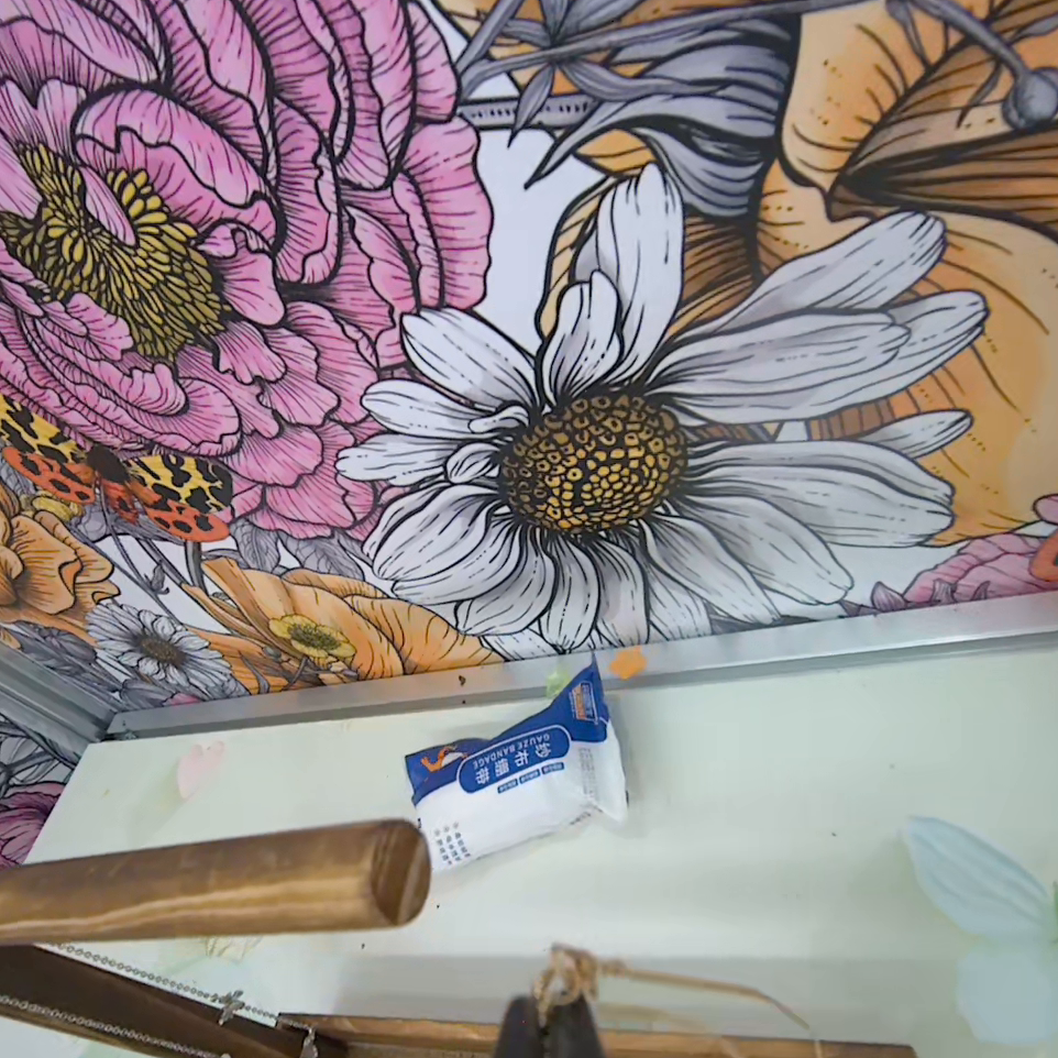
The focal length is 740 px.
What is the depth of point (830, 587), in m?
0.396
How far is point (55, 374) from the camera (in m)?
0.386
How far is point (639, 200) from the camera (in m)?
0.258
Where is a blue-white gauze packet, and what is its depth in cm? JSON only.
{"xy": [500, 790], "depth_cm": 40.0}
